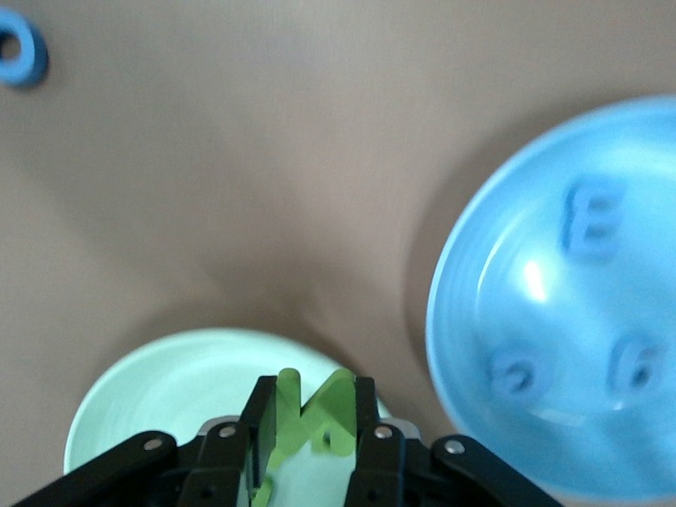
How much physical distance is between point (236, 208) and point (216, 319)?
2.55 inches

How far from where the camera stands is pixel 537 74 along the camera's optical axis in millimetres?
197

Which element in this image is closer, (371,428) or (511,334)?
(371,428)

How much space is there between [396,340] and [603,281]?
0.362ft

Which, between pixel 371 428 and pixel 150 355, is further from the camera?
pixel 150 355

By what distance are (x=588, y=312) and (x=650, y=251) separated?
0.134ft

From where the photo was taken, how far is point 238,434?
0.381 feet

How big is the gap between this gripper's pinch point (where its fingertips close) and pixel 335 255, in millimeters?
86

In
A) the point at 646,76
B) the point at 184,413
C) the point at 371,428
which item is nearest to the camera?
the point at 371,428

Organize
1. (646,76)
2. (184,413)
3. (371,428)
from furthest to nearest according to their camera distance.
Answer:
(184,413), (646,76), (371,428)

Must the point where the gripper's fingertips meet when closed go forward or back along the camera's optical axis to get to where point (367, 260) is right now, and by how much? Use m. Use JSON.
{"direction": "forward", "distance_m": 0.057}

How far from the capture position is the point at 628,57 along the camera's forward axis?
7.63 inches

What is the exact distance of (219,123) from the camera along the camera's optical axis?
0.210m

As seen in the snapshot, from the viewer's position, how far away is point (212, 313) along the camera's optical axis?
0.232m

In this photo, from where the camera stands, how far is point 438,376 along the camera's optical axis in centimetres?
21.1

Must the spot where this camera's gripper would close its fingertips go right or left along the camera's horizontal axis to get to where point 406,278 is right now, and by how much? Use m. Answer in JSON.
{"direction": "right", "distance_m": 0.045}

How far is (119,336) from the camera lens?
0.784 ft

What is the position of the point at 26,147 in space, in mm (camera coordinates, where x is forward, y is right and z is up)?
(219, -170, 60)

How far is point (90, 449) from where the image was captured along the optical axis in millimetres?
231

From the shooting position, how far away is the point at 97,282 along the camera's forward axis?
23.3cm

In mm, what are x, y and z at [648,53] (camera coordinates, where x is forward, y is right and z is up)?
(193, 145, 97)

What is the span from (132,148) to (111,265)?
67 mm

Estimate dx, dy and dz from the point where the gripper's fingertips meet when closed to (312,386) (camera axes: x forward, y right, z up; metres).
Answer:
(0.054, -0.005, -0.006)

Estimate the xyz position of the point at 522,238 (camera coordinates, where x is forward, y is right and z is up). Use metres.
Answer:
(0.205, 0.091, 0.010)

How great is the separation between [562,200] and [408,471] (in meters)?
0.154

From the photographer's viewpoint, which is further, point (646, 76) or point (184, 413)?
point (184, 413)

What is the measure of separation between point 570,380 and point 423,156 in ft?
0.474
